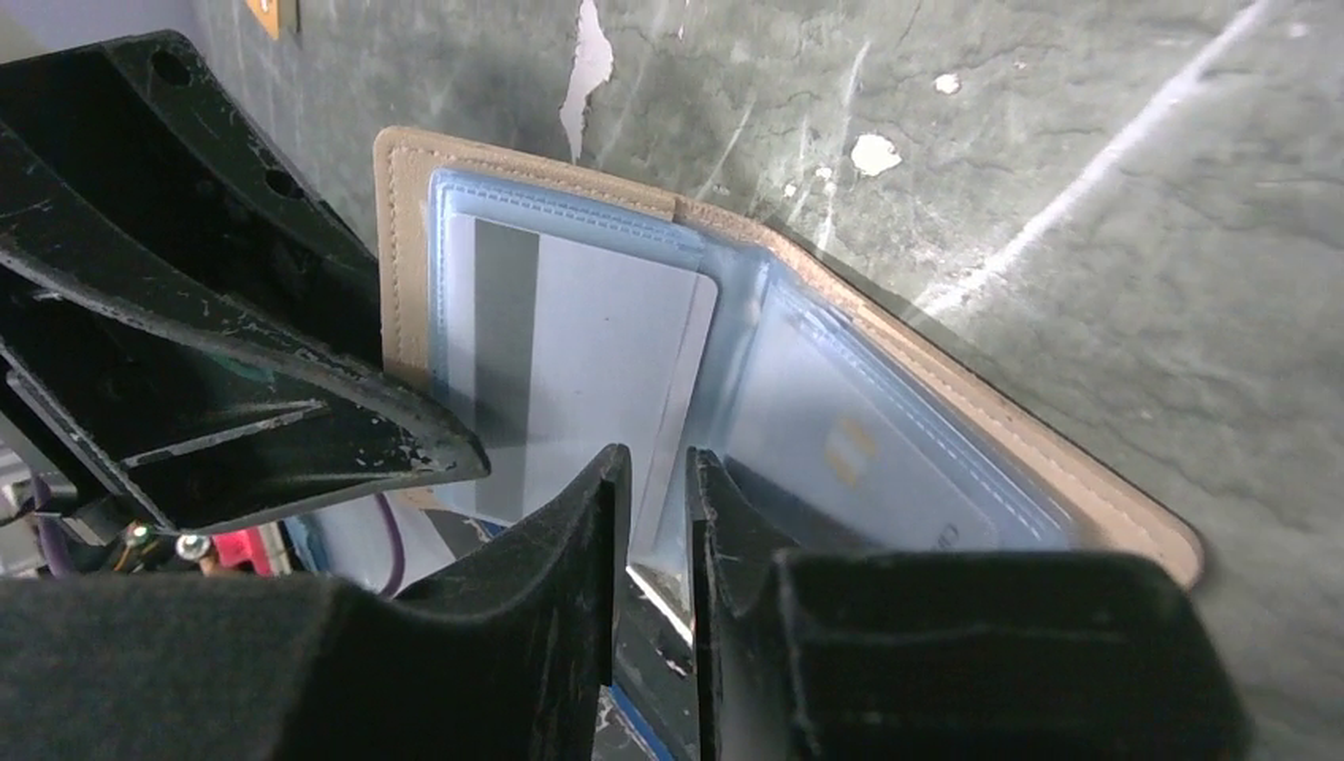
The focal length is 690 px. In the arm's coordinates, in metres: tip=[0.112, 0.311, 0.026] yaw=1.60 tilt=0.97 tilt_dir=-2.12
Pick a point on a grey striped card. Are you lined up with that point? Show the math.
Grey striped card: pixel (610, 365)
Spot straight below the gripper: (673, 457)
Offset right in the picture ≈ -0.009 m
Offset up in the picture ≈ 0.020 m
Picture right, in the arm's axes = (cos(yaw), sin(yaw)) = (cos(1.60), sin(1.60)) = (-0.029, 1.000)
Picture up, in the arm's axes = (-sin(yaw), cos(yaw)) = (-1.000, -0.029)
Move = offset right · picture right + offset up · picture up = -0.009 · (-0.029, 1.000) + 0.020 · (-1.000, -0.029) = (-0.020, -0.010) m
New position = tip + move = (0.112, 0.311) + (-0.020, -0.010) = (0.092, 0.301) m
Distance to move = √((-0.020)² + (-0.010)²) = 0.022 m
Lined up (within 0.02 m)? 0.022 ≥ 0.02, so no
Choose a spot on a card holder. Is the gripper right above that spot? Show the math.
Card holder: pixel (404, 238)
Spot straight below the gripper: (673, 457)
Offset right in the picture ≈ -0.034 m
Offset up in the picture ≈ 0.048 m
Picture right, in the arm's axes = (cos(yaw), sin(yaw)) = (cos(1.60), sin(1.60)) = (-0.029, 1.000)
Picture up, in the arm's axes = (-sin(yaw), cos(yaw)) = (-1.000, -0.029)
Move = offset right · picture right + offset up · picture up = -0.034 · (-0.029, 1.000) + 0.048 · (-1.000, -0.029) = (-0.047, -0.035) m
New position = tip + move = (0.112, 0.311) + (-0.047, -0.035) = (0.065, 0.276) m
Distance to move = √((-0.047)² + (-0.035)²) = 0.059 m
Lined up (within 0.02 m)? 0.059 ≥ 0.02, so no
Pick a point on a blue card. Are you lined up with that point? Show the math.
Blue card: pixel (856, 452)
Spot straight below the gripper: (673, 457)
Offset right in the picture ≈ 0.042 m
Offset up in the picture ≈ 0.016 m
Picture right, in the arm's axes = (cos(yaw), sin(yaw)) = (cos(1.60), sin(1.60)) = (-0.029, 1.000)
Picture up, in the arm's axes = (-sin(yaw), cos(yaw)) = (-1.000, -0.029)
Move = offset right · picture right + offset up · picture up = 0.042 · (-0.029, 1.000) + 0.016 · (-1.000, -0.029) = (-0.017, 0.042) m
New position = tip + move = (0.112, 0.311) + (-0.017, 0.042) = (0.095, 0.353) m
Distance to move = √((-0.017)² + 0.042²) = 0.045 m
Lined up (within 0.02 m)? 0.045 ≥ 0.02, so no
